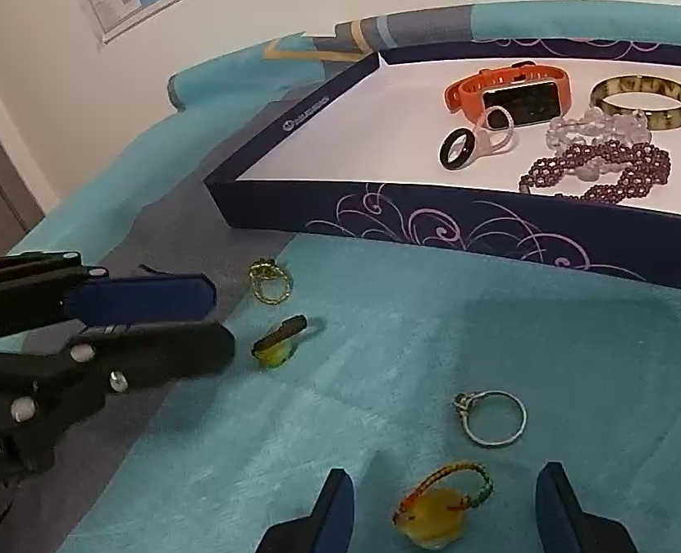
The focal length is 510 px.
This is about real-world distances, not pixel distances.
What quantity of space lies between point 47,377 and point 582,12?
386 mm

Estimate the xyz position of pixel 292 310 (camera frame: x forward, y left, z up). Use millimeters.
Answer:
(207, 20, -14)

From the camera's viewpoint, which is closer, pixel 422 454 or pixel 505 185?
pixel 422 454

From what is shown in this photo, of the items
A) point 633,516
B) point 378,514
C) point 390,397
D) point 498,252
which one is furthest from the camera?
point 498,252

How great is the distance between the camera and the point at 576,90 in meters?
0.266

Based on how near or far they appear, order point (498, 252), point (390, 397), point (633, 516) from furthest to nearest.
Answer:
point (498, 252), point (390, 397), point (633, 516)

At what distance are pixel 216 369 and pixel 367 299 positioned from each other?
0.066 metres

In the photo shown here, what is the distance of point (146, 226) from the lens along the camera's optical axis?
342 millimetres

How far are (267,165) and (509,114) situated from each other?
14.2cm

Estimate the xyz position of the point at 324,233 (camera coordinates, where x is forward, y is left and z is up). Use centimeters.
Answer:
(24.1, 0.8, 2.1)

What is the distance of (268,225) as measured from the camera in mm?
262

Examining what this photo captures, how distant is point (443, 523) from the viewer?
0.108 m

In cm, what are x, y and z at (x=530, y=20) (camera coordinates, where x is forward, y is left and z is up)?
(33.5, -13.4, 20.4)

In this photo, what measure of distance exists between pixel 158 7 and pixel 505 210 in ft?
2.071

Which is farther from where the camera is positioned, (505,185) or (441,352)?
(505,185)

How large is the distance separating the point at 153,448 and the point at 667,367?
182 millimetres

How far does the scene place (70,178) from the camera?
115.8 cm

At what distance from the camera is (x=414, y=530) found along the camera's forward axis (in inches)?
4.31

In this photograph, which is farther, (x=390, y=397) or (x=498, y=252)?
(x=498, y=252)

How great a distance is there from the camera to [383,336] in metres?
0.176

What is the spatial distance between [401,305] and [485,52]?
0.223 m

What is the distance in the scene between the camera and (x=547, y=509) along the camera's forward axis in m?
0.095

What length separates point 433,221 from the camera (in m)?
0.192
